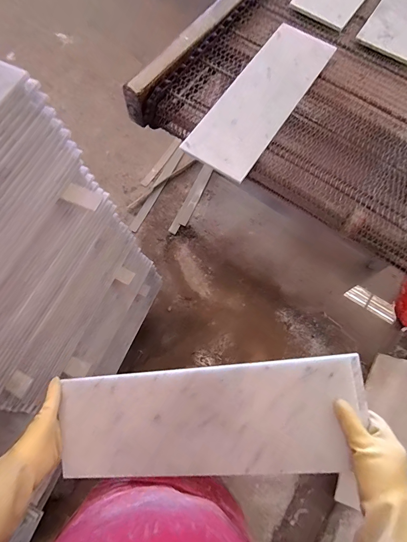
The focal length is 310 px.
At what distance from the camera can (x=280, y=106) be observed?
731 mm

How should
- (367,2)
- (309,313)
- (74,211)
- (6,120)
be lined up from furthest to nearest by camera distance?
(309,313) → (367,2) → (74,211) → (6,120)

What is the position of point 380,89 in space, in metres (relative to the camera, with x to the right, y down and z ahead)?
(0.449, -0.463, 0.788)

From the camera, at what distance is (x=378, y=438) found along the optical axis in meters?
0.421

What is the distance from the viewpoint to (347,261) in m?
1.416

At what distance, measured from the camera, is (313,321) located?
4.569 feet

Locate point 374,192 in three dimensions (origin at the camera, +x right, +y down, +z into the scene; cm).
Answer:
(36.9, -17.0, 67.1)

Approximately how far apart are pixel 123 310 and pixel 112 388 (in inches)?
18.49

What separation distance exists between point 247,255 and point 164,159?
687 millimetres

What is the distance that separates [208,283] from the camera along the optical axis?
1.393m

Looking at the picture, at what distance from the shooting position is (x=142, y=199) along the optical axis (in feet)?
5.126

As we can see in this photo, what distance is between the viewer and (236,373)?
1.549 feet

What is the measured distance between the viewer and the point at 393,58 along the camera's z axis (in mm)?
820

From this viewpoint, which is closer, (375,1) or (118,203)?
(375,1)

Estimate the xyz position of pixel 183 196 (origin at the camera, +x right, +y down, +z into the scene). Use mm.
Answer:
(-101, -381, 1586)

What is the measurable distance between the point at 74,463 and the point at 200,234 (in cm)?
112.9

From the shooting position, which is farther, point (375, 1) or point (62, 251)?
point (375, 1)

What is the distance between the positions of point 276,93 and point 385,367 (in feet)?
3.262

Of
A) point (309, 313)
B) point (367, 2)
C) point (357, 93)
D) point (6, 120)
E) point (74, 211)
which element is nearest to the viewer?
point (6, 120)

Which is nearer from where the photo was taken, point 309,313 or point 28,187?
point 28,187

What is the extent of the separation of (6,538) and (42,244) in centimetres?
42.8

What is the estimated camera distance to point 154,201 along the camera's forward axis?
156.8 centimetres

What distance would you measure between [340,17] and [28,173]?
3.005ft
